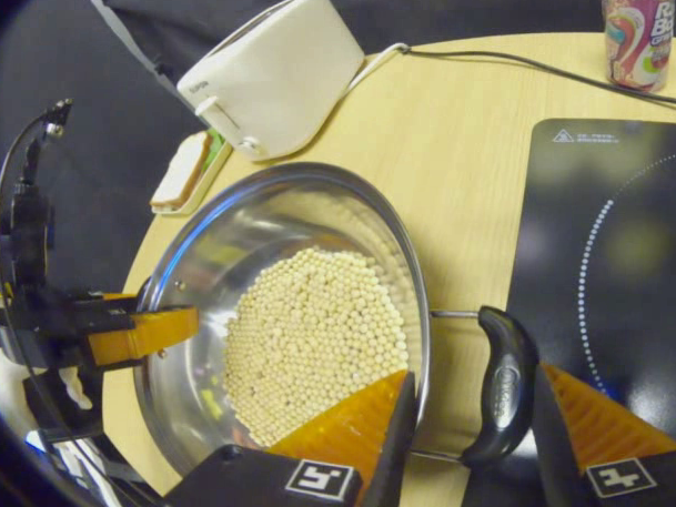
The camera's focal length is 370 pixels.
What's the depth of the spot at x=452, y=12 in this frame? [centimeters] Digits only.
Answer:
43.5
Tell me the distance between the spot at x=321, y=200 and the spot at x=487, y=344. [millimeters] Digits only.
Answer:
146
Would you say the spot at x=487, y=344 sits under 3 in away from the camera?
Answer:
No
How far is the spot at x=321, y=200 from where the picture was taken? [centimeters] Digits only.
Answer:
23.5
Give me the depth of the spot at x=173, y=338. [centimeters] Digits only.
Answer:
27.2
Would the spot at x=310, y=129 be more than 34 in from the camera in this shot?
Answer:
No
